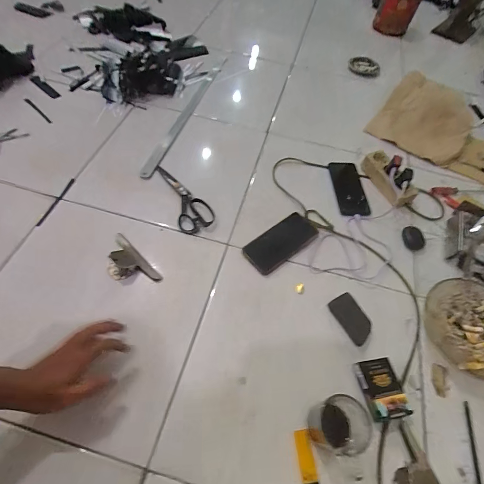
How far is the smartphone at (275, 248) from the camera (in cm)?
66.3
